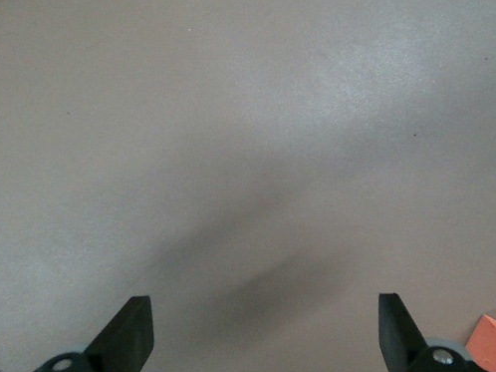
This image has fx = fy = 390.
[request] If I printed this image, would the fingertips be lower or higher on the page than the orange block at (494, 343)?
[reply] higher
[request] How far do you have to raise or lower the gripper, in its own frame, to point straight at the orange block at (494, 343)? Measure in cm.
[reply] down 7.9 cm
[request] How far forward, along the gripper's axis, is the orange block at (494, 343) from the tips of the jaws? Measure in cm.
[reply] 9.2 cm
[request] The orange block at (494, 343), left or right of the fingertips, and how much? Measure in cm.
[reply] right 15.3 cm
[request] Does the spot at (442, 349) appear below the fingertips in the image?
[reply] yes
